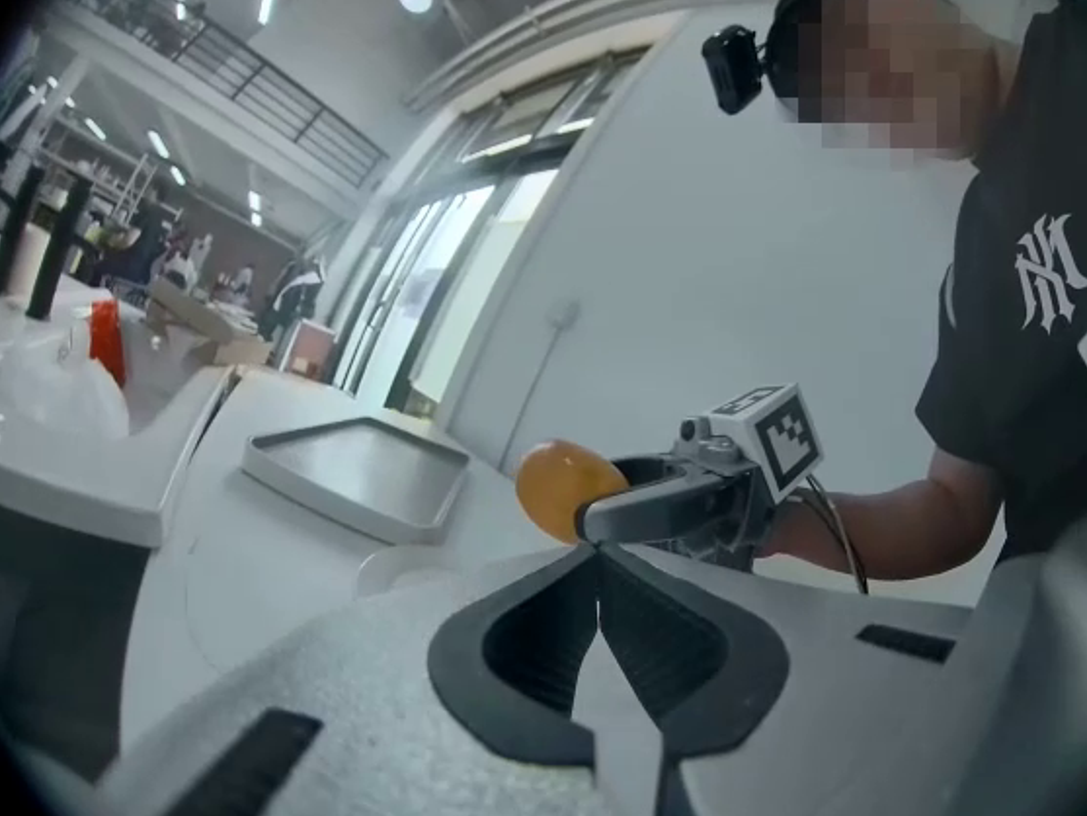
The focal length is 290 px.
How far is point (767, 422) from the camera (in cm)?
18.0
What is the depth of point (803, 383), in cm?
58.4
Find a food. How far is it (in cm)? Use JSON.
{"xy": [564, 481], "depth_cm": 18.4}
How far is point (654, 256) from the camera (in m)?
0.834
